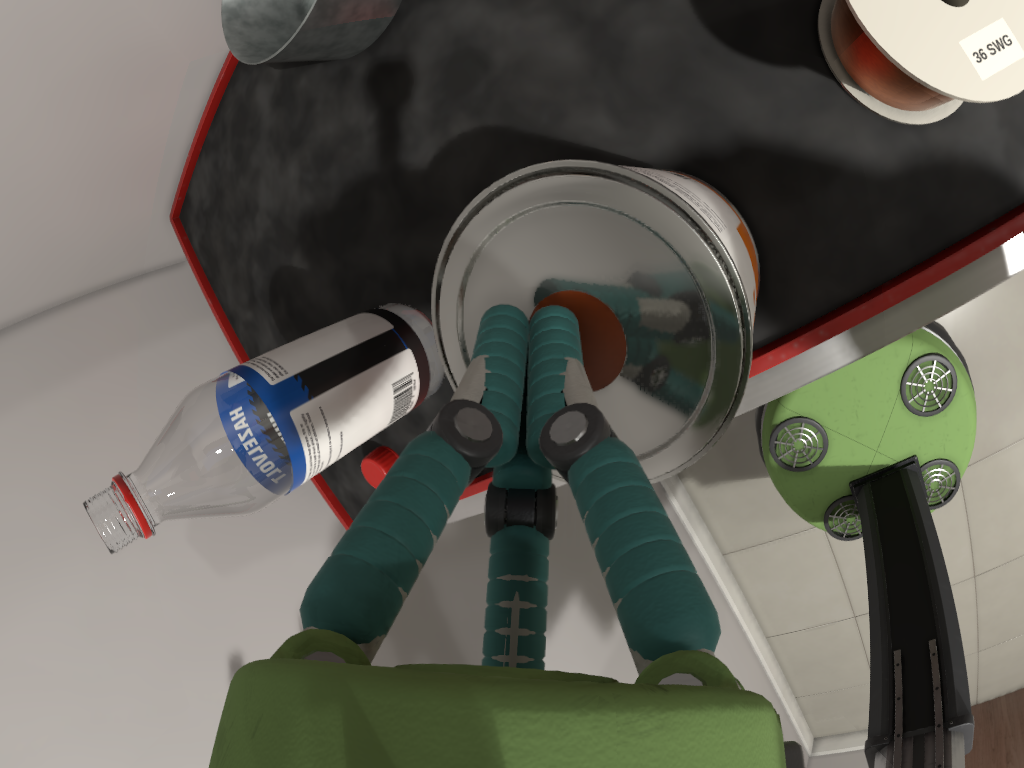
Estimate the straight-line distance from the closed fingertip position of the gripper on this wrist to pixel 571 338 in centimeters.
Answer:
1.6

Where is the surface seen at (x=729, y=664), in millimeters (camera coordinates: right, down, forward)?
(673, 868, 1192)

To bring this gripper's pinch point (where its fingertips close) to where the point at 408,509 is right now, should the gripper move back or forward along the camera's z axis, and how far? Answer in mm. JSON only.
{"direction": "back", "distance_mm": 56}

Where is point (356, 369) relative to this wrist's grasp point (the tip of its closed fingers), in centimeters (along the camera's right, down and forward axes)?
(-9.3, -0.1, 13.1)

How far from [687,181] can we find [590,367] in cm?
9.2

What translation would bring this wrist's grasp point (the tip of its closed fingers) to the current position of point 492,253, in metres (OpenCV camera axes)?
(-0.010, -0.033, 0.014)

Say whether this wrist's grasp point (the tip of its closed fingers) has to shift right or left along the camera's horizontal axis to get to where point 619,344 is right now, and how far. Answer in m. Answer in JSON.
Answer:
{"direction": "right", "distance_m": 0.026}

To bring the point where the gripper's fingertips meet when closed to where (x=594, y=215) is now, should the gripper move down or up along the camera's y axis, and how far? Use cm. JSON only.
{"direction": "up", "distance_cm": 3.8}

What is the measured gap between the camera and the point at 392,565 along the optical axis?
0.07 metres

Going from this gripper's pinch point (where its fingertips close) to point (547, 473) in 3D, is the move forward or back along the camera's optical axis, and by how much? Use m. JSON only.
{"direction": "back", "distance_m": 0.023}

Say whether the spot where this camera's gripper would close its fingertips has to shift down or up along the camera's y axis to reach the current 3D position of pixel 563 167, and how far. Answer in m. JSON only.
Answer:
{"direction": "up", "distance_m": 0.053}

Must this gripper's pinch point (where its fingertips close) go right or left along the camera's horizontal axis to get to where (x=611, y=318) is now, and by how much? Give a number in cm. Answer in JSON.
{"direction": "right", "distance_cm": 2.4}

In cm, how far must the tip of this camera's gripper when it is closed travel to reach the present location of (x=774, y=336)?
15.6

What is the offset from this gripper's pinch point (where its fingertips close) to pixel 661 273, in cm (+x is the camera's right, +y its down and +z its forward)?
(3.5, -2.2, -0.9)

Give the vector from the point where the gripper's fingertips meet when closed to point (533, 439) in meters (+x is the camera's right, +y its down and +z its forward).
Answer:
(0.000, 0.019, -0.033)

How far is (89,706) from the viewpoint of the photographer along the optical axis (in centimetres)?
28.5

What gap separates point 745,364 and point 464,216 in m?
0.10

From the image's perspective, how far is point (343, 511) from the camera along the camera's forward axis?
49.6 cm

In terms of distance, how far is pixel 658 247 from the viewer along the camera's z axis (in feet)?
0.39

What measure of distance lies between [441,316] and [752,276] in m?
0.11
